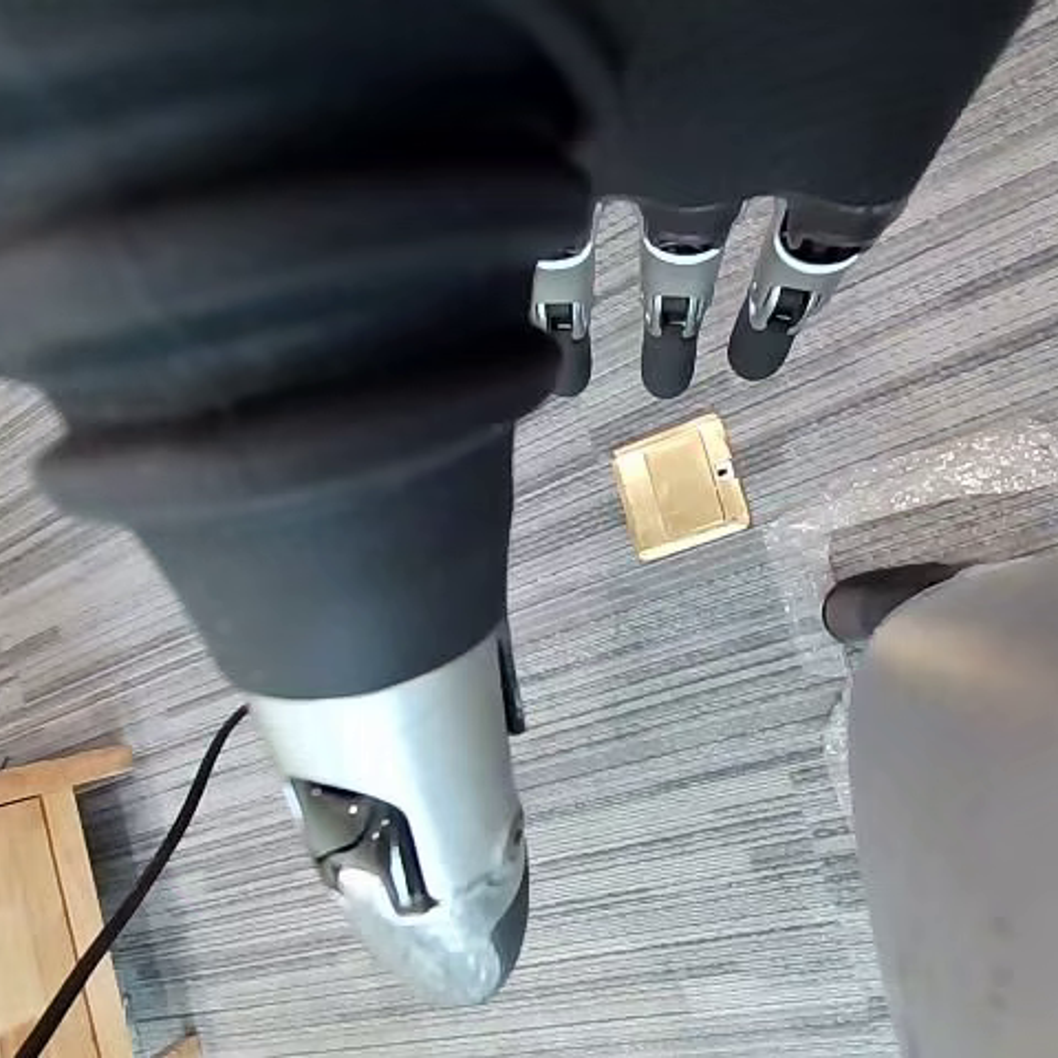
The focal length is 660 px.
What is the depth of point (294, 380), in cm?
5.0
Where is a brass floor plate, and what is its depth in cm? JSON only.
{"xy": [679, 488], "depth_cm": 63.1}
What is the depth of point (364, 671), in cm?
6.7
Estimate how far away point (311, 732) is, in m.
0.070
